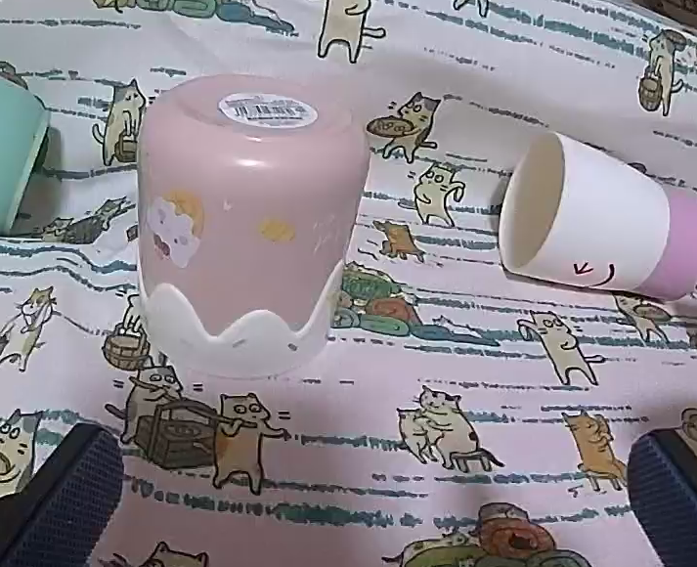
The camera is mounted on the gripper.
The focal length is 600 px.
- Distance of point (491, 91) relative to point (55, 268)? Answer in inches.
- 9.4 in.
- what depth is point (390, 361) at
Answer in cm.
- 24.6 cm.
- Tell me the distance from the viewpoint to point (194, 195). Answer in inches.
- 7.1 in.
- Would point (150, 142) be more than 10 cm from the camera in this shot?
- Yes.
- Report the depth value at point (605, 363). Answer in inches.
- 10.6 in.
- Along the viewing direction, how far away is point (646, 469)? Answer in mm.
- 100 mm.
